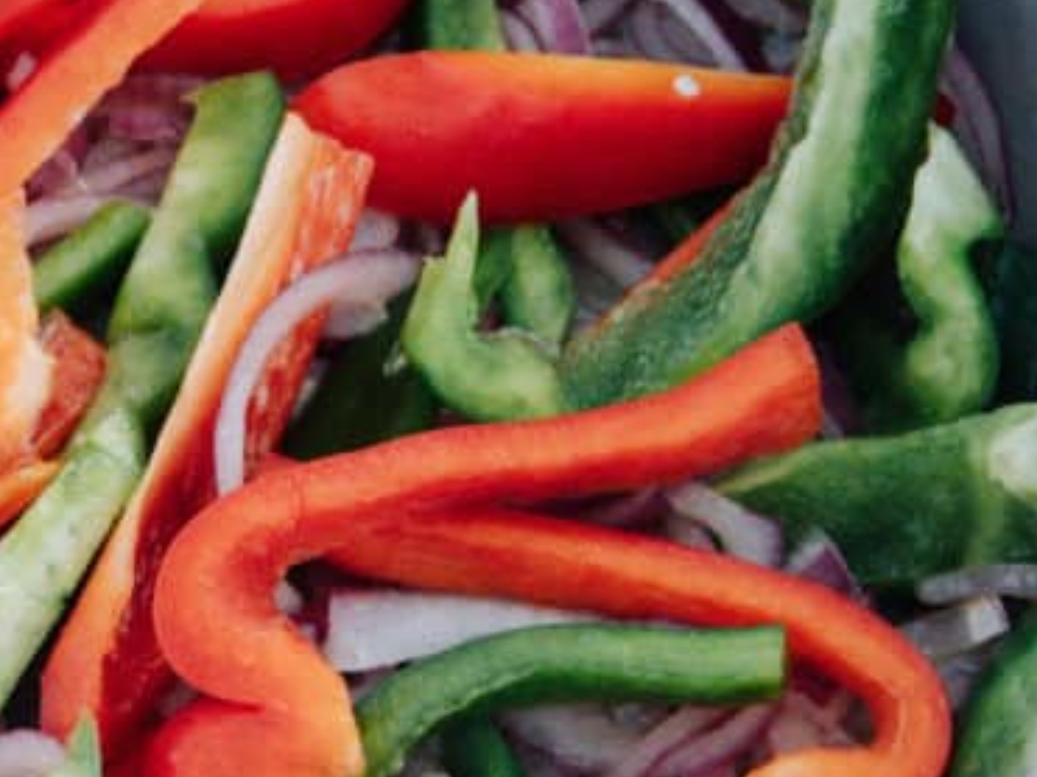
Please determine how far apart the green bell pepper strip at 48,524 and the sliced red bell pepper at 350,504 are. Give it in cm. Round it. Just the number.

4

